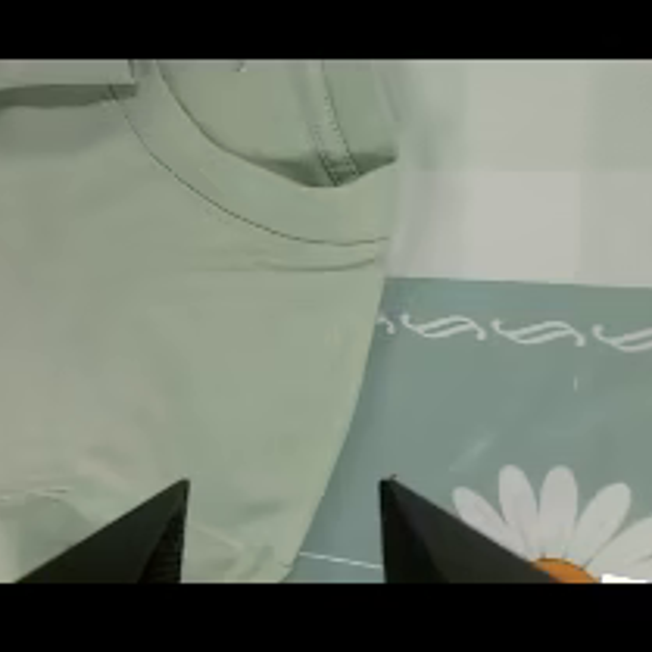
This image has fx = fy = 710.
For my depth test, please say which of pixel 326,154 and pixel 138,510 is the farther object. Pixel 326,154
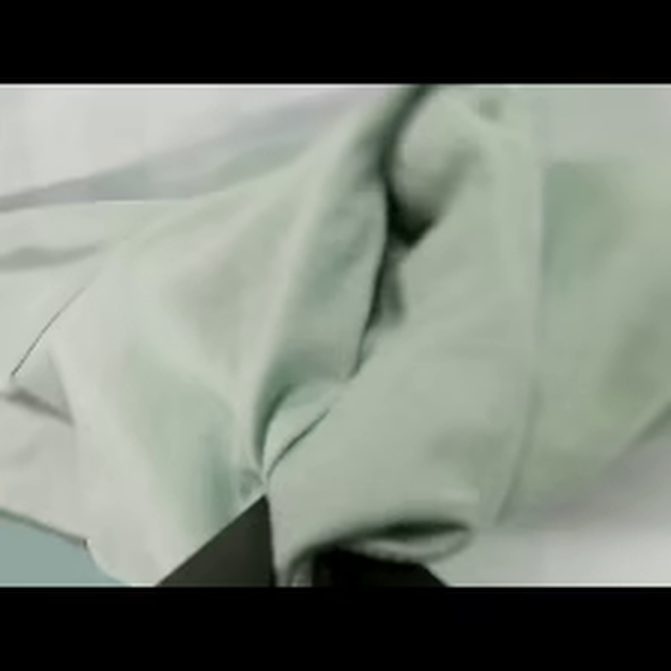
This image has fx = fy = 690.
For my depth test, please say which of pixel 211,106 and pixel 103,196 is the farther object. Pixel 103,196
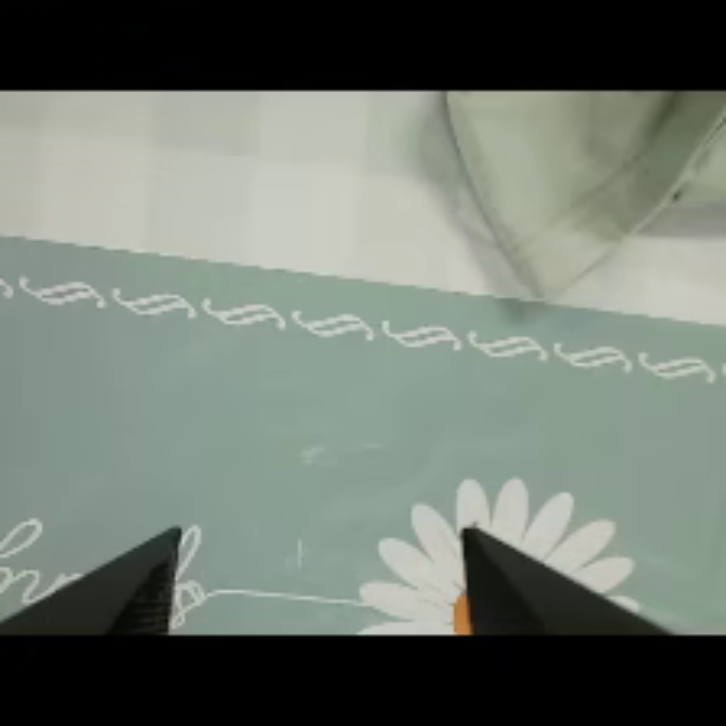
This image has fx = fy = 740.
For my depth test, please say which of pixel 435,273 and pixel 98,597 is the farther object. Pixel 435,273
